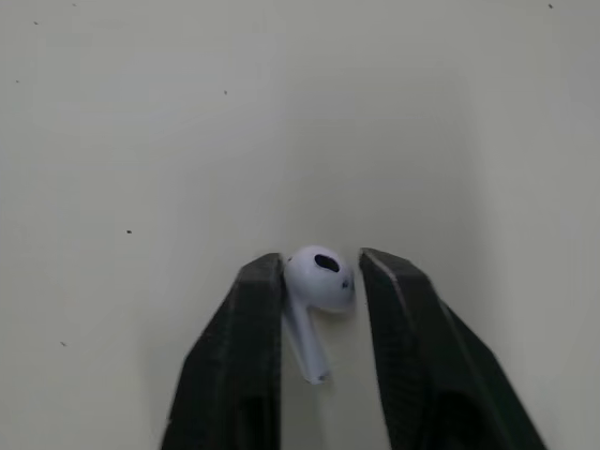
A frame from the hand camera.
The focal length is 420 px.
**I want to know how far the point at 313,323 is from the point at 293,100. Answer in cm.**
5.6 cm.

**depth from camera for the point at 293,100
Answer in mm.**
108 mm.

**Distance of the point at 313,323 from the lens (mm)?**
98 mm.

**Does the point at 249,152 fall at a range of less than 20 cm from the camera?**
Yes.

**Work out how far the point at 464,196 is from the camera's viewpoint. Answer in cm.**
11.2 cm.

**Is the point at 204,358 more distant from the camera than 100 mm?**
No.

